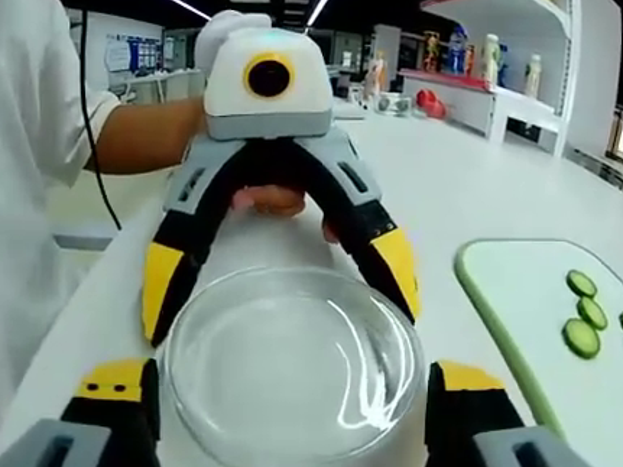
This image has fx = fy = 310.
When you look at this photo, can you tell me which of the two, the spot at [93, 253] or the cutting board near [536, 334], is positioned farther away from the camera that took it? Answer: Farther: the spot at [93, 253]
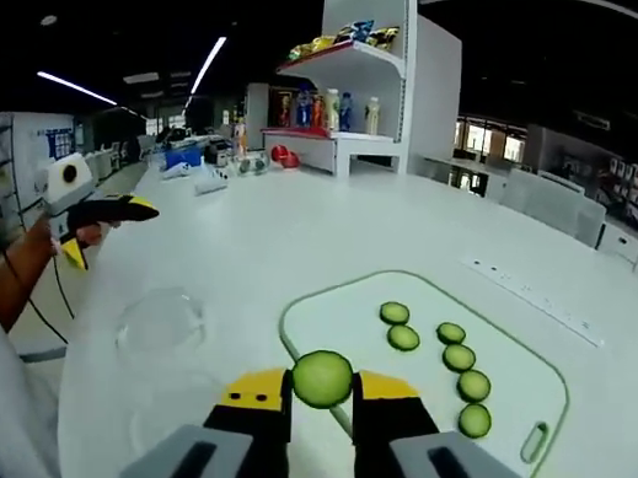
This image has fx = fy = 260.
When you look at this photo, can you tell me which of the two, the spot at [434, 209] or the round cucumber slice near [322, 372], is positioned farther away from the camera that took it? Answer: Farther: the spot at [434, 209]
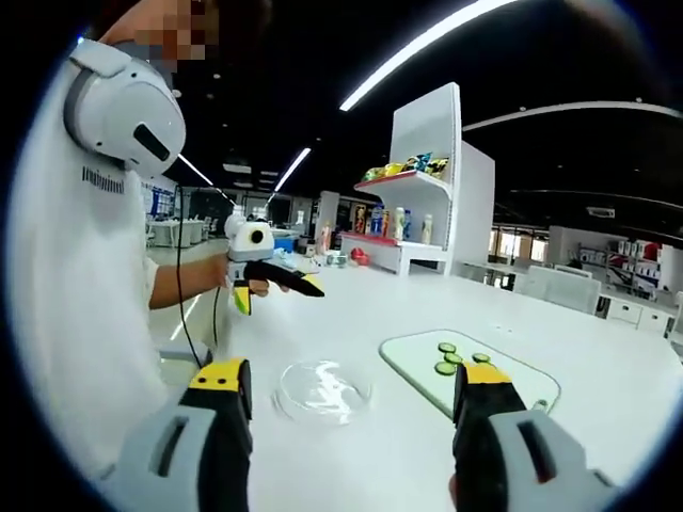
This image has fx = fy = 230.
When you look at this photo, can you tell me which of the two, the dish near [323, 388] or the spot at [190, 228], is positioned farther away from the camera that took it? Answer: Farther: the spot at [190, 228]
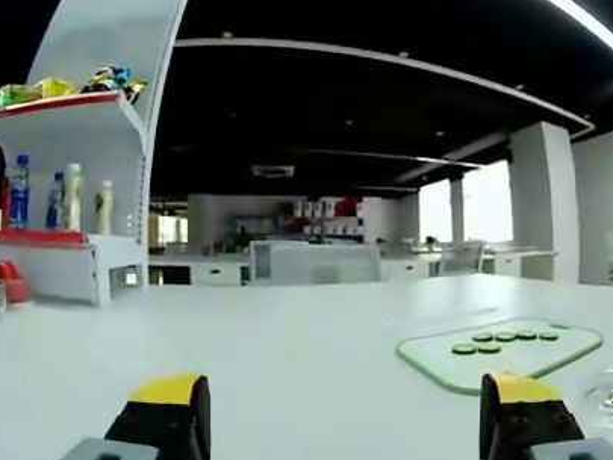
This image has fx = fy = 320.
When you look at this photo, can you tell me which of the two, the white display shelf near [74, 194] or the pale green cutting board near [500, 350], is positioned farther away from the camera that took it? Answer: Farther: the white display shelf
